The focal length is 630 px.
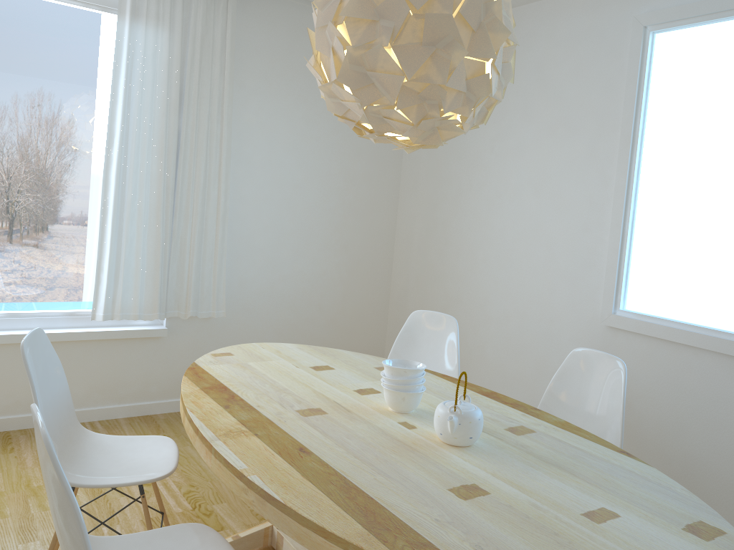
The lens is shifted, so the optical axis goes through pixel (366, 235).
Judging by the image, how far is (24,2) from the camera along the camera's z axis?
342 cm

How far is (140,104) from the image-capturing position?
363 cm

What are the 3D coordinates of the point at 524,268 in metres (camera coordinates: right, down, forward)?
(0.94, 0.20, 3.77)

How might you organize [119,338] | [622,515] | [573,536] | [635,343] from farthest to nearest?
[119,338] → [635,343] → [622,515] → [573,536]

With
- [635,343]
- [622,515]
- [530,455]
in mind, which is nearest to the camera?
[622,515]

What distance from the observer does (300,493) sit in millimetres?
1479

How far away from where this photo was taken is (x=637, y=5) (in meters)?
3.23

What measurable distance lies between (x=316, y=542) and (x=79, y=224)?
289 centimetres

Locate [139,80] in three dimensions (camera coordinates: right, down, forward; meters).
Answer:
(-1.30, -0.88, 3.62)

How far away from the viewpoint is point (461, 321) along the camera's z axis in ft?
13.8

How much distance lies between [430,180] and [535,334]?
4.55 feet

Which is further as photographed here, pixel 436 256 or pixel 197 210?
pixel 436 256

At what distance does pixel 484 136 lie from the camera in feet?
13.4

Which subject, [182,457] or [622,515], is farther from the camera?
[182,457]

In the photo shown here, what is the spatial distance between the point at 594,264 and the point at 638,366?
562 millimetres

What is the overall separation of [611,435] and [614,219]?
122 cm

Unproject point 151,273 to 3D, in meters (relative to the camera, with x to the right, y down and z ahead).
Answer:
(-1.26, 0.23, 3.72)

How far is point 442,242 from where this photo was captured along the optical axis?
439cm

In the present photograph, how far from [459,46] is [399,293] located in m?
3.25

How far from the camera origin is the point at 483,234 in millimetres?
4069

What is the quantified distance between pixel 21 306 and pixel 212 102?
5.25 feet

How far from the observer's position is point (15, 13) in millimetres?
3401
